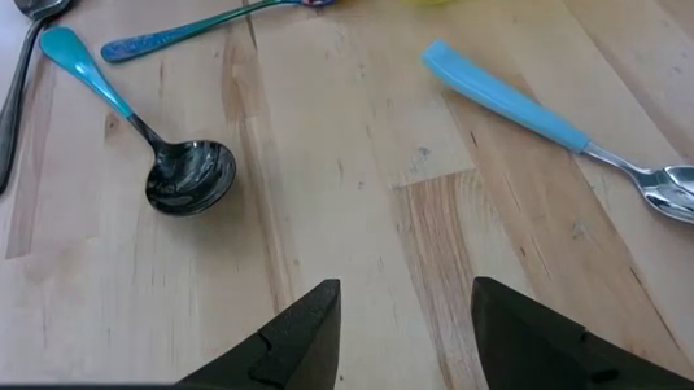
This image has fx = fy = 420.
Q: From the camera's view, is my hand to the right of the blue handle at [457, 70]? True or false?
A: False
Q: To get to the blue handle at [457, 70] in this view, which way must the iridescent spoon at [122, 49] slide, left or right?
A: Right
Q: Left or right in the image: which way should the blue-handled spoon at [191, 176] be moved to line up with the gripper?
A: Right
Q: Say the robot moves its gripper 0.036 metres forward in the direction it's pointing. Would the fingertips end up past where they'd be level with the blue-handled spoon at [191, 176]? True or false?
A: False
